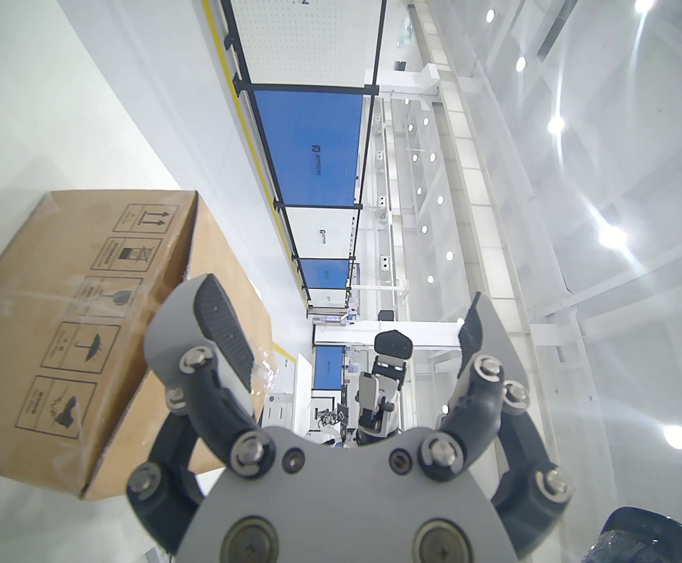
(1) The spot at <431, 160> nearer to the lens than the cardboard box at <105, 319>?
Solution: No.
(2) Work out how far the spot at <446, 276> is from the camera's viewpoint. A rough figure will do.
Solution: 5.9 meters.
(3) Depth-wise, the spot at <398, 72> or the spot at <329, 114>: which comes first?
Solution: The spot at <329, 114>.
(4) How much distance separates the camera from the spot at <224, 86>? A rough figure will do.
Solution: 1.8 meters.
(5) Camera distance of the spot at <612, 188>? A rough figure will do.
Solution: 3.1 meters.
